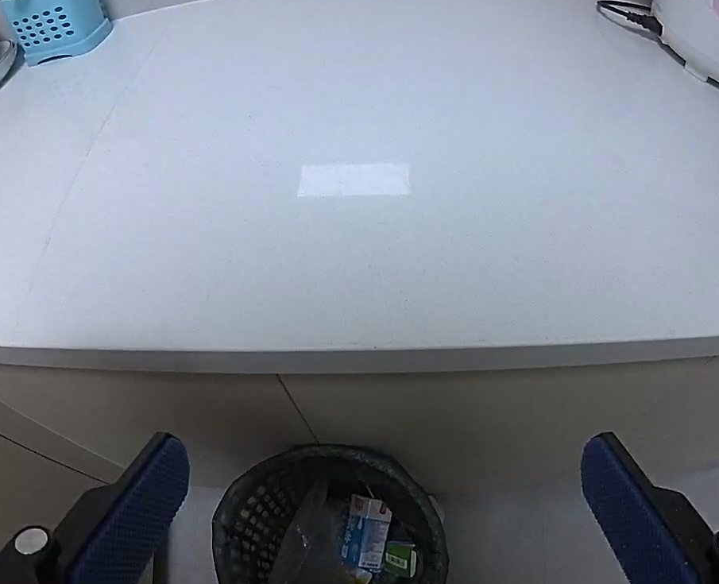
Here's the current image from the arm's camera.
(1) Depth to the surface at (611, 392), please. Report lengths in centimetres. Answer in JSON.
Solution: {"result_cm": 42.0}
(2) distance the surface at (569, 248) and the surface at (611, 392)
Report lengths in centimetres. Answer in JSON.
Solution: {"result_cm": 18.1}
(3) Report the depth value at the surface at (325, 538). Report lengths in centimetres. Answer in JSON.
Solution: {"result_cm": 67.9}
(4) How much distance lies between the surface at (688, 30) and the surface at (84, 127), point to point? Report lengths in centimetres. Answer in JSON.
Solution: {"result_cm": 69.5}
(5) How far is it from the surface at (577, 560) over to the surface at (190, 120)? Report lengths in centimetres. Answer in JSON.
Solution: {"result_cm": 111.0}
(6) Estimate how far from the lens the surface at (688, 30) is. Report lengths in centimetres. Answer in JSON.
Solution: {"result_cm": 41.4}
